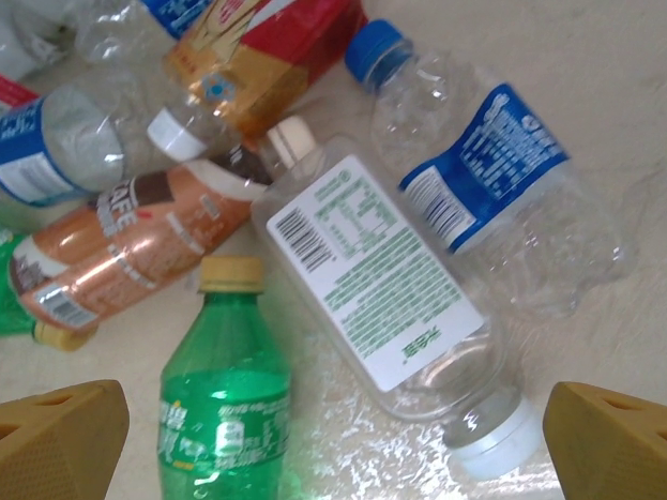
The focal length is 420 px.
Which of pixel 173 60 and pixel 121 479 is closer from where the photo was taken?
pixel 173 60

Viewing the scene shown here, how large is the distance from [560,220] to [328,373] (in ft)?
0.445

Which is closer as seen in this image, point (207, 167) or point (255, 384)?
point (255, 384)

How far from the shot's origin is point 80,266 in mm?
199

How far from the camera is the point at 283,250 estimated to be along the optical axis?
7.59 inches

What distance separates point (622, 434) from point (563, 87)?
18.8 cm

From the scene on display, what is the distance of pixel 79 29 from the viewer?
0.720 feet

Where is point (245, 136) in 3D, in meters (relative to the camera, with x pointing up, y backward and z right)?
(0.057, -0.211, -0.044)

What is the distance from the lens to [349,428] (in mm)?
221

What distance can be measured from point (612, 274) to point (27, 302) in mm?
256

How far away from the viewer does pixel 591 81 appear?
0.203 metres

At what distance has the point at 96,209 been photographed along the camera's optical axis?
203 mm

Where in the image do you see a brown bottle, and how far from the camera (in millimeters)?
[111, 259], 198 millimeters

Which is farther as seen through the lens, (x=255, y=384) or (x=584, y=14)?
(x=584, y=14)

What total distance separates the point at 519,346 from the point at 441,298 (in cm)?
5.9

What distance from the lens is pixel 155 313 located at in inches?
10.06

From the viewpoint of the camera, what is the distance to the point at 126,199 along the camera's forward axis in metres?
0.200

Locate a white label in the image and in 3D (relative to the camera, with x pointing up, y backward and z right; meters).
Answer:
(383, 290), at (-0.017, -0.180, 0.021)

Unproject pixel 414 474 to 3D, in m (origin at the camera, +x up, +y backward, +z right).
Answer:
(-0.113, -0.211, 0.041)
